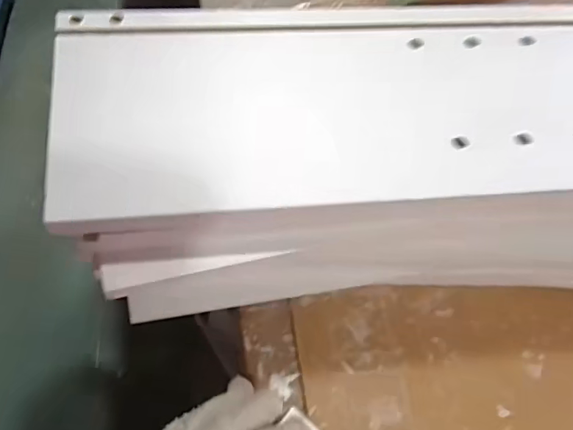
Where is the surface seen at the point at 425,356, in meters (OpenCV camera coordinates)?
(0.121, 0.129, 0.465)

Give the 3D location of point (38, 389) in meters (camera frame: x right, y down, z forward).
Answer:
(-0.669, 0.470, 1.187)

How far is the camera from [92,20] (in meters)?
0.223

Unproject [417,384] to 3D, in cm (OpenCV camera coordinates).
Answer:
(11.1, 15.0, 45.1)

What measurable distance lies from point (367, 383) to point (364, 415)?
0.027 meters

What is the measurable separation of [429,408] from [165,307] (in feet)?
0.845

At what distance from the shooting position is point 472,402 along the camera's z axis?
45.4 centimetres

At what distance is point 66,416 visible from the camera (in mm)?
1241

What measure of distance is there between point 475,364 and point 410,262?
12.7cm

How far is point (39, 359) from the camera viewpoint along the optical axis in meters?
1.192

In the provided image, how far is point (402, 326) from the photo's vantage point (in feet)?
1.555

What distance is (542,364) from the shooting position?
1.596 feet

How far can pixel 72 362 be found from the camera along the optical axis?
1262mm

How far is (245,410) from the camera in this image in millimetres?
366

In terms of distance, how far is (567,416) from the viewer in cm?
46.6
